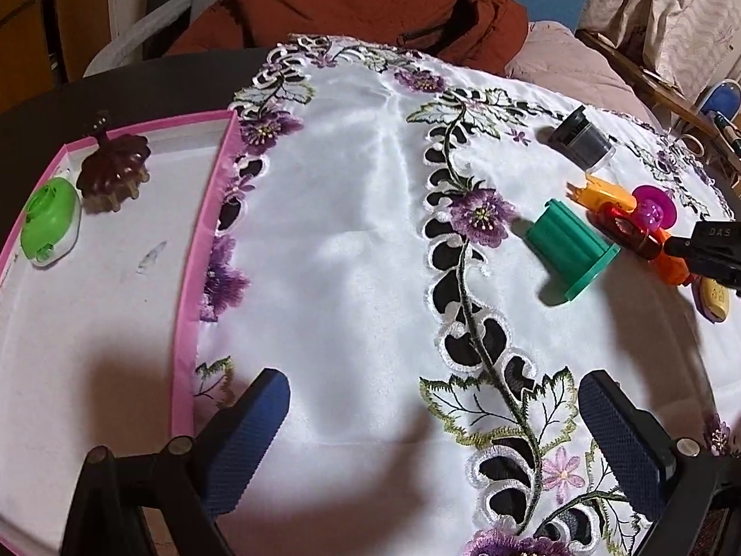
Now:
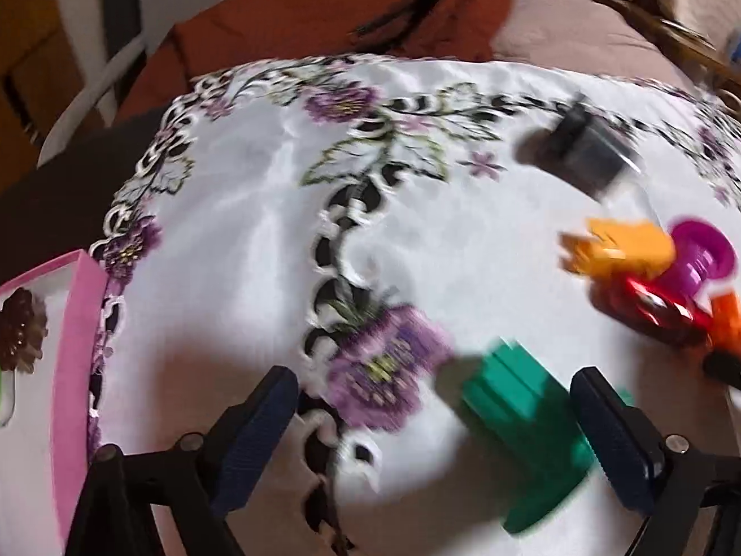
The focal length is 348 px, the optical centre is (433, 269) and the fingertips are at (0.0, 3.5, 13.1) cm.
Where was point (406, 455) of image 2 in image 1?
[501, 260]
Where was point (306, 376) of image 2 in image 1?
[434, 213]
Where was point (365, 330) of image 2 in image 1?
[470, 195]
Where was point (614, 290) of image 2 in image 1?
[601, 214]
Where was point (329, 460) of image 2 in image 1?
[460, 255]
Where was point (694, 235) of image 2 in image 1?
[651, 195]
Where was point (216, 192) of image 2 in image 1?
[343, 110]
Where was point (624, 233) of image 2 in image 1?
[607, 186]
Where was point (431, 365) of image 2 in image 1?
[508, 219]
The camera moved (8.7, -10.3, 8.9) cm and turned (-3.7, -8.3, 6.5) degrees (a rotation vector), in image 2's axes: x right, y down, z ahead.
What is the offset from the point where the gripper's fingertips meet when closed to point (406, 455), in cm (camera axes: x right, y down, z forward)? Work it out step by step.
In image 1: (501, 260)
Lens distortion: too large to triangulate
Estimated depth: about 12.6 cm
Right of the camera: about -1.1 cm
Down from the camera: about 7.5 cm
From the fingertips = (right, down, depth) - fingertips = (-1.1, 7.5, 12.6) - (0.0, 3.5, 13.1) = (-1.1, 4.0, -0.5) cm
Between the fingers? no
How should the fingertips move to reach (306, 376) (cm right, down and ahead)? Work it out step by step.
In image 1: (434, 213)
Lens distortion: small
Without the rotation = (434, 213) rotated by (3.7, 8.3, -6.5) degrees = (477, 186)
Disparity in y = 186 - 376 = -190 px
Pixels from centre = 186 - 269 = -83 px
Depth = (focal length * move down - pixels from centre * move ahead) / disparity = (348 * (-10.3) - (-83) * 8.9) / (-190) = (-3584.4 - (-738.7)) / (-190) = -2845.7 / (-190) = 15.0 cm
Right of the camera: about -5.9 cm
Down from the camera: about 5.0 cm
From the fingertips = (right, down, depth) - fingertips = (-5.9, 5.0, 15.0) - (0.0, 3.5, 13.1) = (-5.9, 1.5, 1.9) cm
Between the fingers? no
